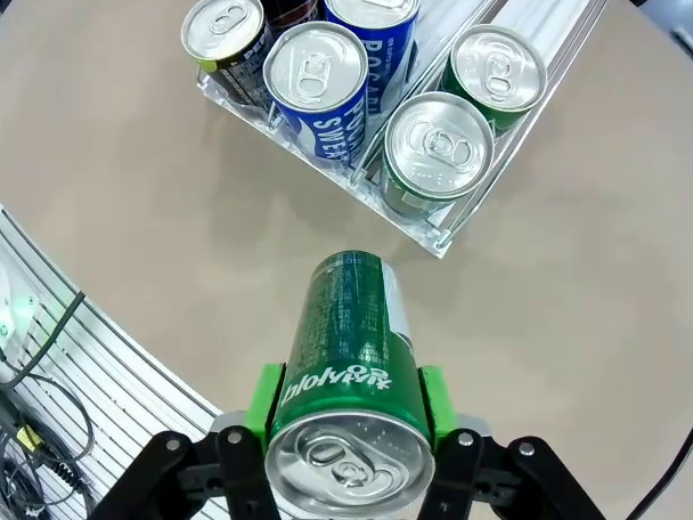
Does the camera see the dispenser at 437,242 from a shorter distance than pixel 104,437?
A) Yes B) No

A) Yes

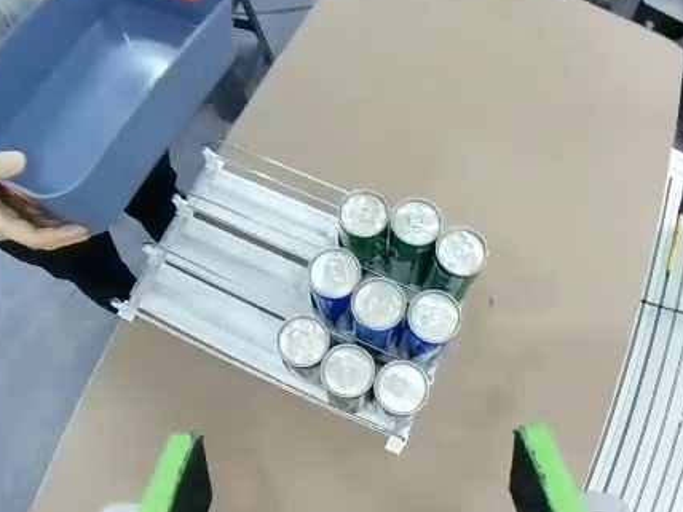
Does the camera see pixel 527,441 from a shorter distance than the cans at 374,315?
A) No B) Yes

B) Yes

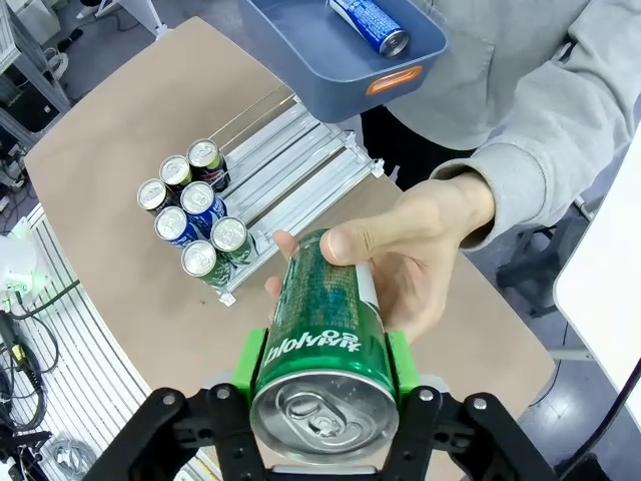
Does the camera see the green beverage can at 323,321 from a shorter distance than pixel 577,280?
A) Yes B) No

A) Yes

